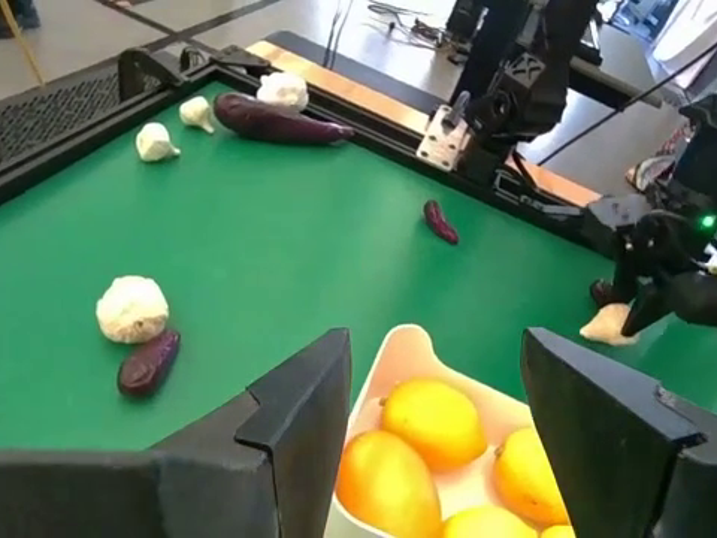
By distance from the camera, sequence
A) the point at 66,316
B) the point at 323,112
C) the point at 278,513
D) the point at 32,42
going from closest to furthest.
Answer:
the point at 278,513 → the point at 66,316 → the point at 323,112 → the point at 32,42

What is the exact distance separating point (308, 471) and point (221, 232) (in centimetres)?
40.5

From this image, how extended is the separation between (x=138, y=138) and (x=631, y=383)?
1.678ft

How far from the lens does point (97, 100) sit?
39.77 inches

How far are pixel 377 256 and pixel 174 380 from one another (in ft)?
0.745

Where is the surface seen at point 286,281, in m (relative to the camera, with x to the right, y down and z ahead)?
(-0.063, 0.011, 0.435)

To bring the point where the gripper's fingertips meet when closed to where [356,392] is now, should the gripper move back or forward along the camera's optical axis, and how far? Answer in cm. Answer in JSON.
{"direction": "forward", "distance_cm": 26.4}

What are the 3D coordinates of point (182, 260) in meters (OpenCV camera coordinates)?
(-0.147, -0.007, 0.420)

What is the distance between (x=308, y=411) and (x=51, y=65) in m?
2.658

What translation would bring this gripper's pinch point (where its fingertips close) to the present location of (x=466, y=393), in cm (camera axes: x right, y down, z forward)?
(6.0, 6.9, 23.1)

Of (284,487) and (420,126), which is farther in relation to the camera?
(420,126)

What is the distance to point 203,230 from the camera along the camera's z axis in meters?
0.451

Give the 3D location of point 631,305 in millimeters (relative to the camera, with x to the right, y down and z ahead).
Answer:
(279, 37, 474)

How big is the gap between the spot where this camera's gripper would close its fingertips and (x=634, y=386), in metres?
0.044

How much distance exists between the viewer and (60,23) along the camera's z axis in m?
2.459

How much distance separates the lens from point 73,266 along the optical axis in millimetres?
387

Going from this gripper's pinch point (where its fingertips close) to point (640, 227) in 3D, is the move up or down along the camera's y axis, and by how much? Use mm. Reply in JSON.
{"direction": "up", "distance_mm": 55}

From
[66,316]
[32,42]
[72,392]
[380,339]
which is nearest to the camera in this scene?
[72,392]

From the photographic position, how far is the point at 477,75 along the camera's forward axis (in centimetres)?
121.0

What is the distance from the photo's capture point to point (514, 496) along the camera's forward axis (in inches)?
12.17

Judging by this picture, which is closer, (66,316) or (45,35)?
(66,316)

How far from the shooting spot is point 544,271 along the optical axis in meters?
0.554

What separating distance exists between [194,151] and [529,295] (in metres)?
0.391

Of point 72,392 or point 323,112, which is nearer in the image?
point 72,392

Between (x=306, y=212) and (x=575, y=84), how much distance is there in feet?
2.767

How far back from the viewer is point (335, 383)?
0.288ft

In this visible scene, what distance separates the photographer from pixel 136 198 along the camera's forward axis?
45.7 centimetres
